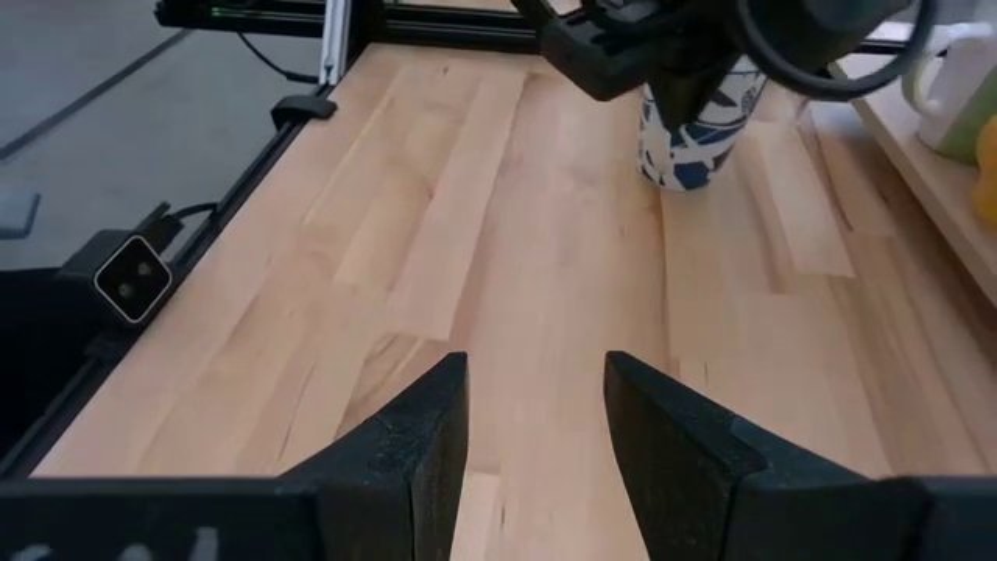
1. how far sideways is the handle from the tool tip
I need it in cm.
29.6cm to the right, roughly.
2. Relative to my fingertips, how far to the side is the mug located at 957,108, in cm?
For the mug located at 957,108: 31.7cm to the right.
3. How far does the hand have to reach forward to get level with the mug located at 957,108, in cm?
28.0cm.
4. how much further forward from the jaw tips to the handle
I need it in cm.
Approx. 28.0cm.
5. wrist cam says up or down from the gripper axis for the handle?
Up.
